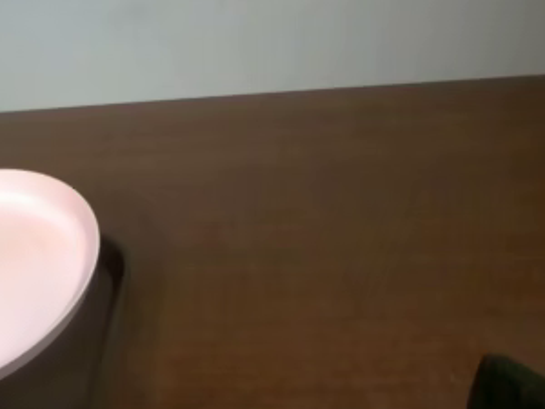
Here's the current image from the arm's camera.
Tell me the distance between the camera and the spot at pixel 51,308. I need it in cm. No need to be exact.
That's 34 cm.
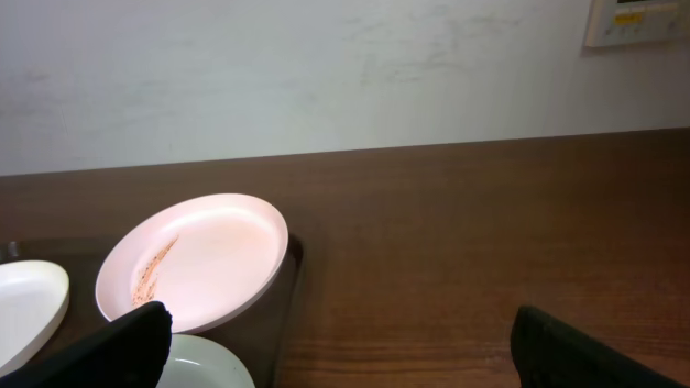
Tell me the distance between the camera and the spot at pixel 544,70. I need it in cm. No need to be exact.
That's 55 cm.
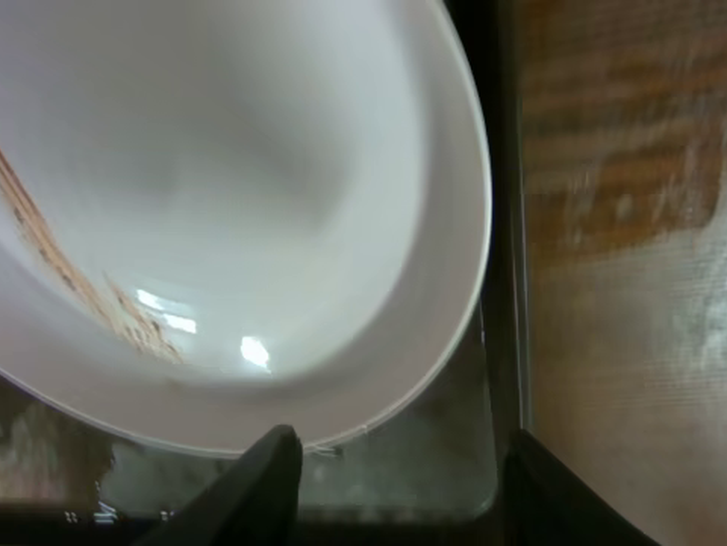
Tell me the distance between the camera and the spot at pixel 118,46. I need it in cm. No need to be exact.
That's 13 cm.
